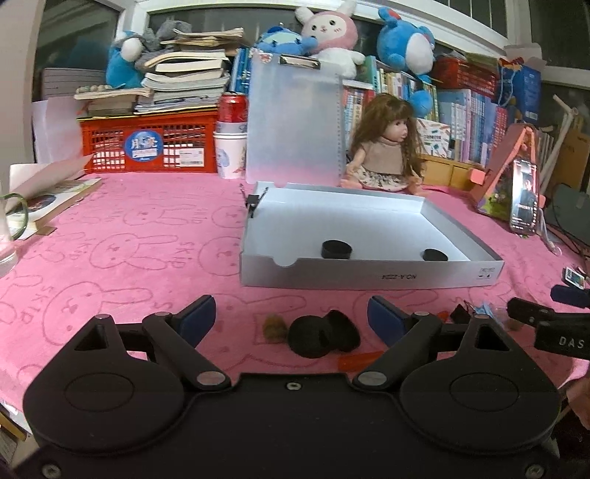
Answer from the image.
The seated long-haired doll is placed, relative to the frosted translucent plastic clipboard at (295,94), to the right in this shot.
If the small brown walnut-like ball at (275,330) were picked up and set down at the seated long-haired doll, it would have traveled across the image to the right.
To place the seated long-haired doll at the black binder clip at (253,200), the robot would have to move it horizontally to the left in the image.
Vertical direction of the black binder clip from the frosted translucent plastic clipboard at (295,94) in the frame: down
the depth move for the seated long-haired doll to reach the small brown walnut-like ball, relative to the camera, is closer
